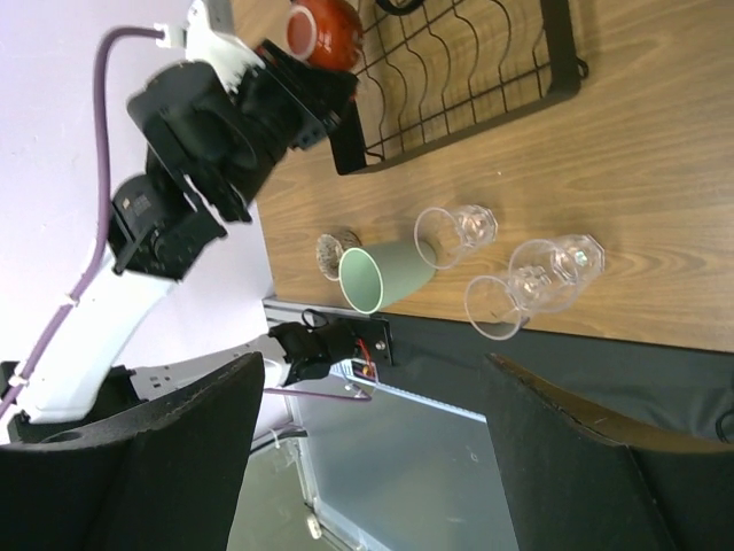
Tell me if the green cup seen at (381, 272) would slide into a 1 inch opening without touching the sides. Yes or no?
No
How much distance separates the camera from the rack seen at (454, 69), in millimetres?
~464 millimetres
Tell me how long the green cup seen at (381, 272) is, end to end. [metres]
~0.102 metres
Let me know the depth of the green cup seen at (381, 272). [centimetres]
~49.0 centimetres
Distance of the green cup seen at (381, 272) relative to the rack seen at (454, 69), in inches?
~9.0 inches
